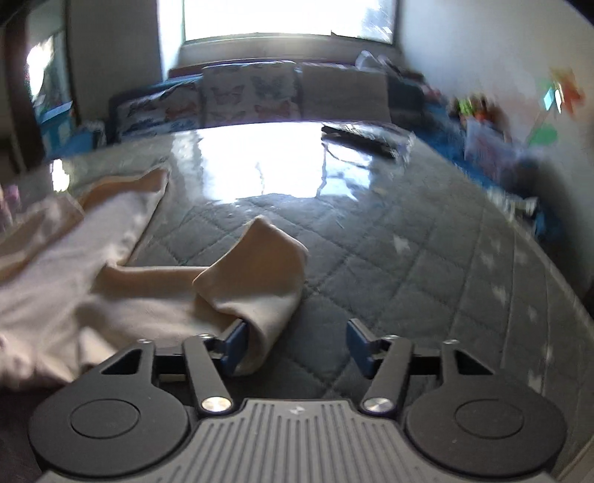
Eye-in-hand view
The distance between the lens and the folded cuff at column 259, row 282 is 0.170 m.
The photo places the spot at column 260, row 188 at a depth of 0.329 m.
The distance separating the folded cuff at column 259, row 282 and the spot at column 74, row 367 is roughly 0.144 m.
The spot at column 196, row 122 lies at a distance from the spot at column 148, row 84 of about 0.620 m.
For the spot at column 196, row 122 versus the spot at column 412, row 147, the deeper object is the spot at column 196, row 122.
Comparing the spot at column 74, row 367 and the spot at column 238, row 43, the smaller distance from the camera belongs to the spot at column 74, row 367.
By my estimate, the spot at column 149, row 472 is 0.033 m from the camera.
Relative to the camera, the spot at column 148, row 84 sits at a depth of 1.535 m.
